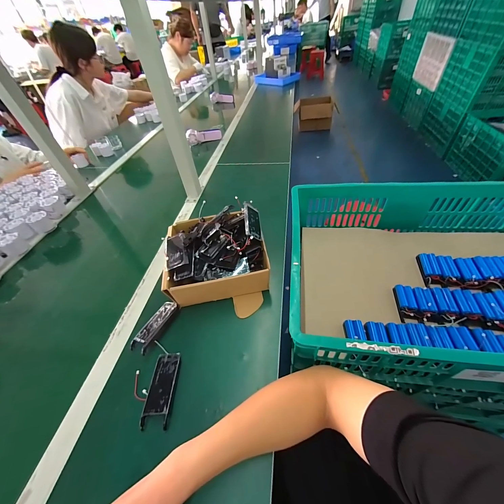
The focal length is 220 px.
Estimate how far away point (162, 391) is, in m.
0.363
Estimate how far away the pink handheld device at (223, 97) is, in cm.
157.5
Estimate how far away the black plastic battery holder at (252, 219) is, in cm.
51.8
